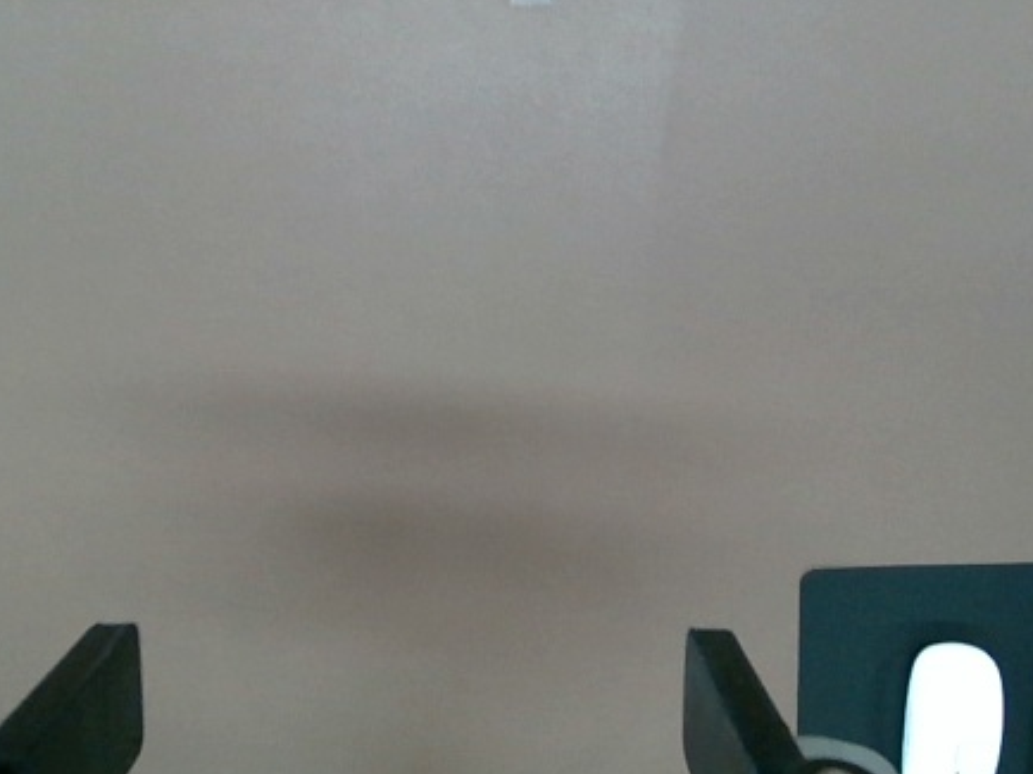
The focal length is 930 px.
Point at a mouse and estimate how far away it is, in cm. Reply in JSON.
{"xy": [955, 698], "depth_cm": 57.9}
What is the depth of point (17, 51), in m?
0.56
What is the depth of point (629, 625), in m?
0.60
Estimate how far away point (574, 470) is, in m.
0.58
